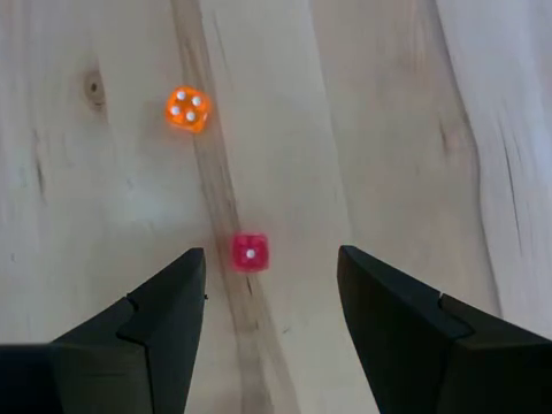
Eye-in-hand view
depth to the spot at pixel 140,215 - 15 centimeters
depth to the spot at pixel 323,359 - 15 centimeters
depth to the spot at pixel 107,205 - 15 centimeters
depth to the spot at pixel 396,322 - 8 centimeters
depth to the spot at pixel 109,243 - 15 centimeters
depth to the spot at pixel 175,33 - 15 centimeters
